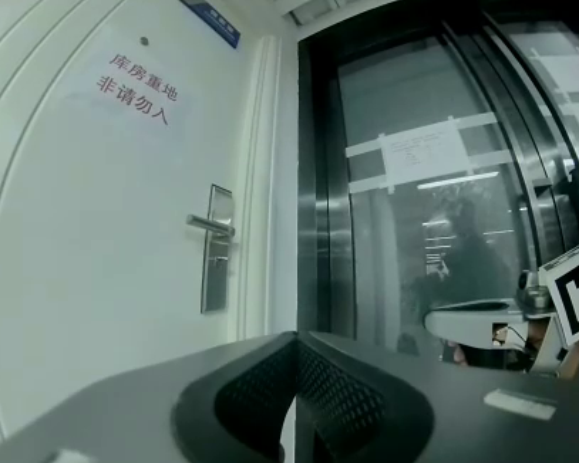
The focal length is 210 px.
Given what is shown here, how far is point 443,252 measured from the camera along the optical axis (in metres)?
0.658

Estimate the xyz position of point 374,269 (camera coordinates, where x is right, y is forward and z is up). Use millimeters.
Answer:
(329, 786, -147)

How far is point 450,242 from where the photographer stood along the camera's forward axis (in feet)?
2.127

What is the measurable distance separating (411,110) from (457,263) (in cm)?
69.3

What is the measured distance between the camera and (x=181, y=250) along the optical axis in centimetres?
46.9

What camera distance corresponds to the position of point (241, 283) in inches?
22.40

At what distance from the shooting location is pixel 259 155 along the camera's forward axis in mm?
682

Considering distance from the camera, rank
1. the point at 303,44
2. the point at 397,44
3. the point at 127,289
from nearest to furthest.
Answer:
the point at 127,289
the point at 397,44
the point at 303,44

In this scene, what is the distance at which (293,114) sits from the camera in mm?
952

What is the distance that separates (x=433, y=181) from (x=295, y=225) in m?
0.567

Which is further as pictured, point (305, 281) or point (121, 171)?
point (305, 281)

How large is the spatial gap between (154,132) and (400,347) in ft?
3.272

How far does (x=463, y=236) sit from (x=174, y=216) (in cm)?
88.7

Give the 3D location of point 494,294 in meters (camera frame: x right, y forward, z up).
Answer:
(0.673, 0.526, -0.213)

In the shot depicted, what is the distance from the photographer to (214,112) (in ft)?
1.909

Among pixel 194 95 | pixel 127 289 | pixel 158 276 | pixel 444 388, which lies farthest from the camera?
pixel 194 95

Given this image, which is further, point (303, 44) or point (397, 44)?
point (303, 44)

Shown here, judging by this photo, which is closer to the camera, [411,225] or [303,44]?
[411,225]

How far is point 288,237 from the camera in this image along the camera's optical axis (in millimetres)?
783

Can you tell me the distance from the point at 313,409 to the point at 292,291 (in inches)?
27.34

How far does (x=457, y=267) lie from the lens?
0.619 m

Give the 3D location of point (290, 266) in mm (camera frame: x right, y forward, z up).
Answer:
(5, 776, -127)

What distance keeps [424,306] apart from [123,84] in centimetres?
108.1
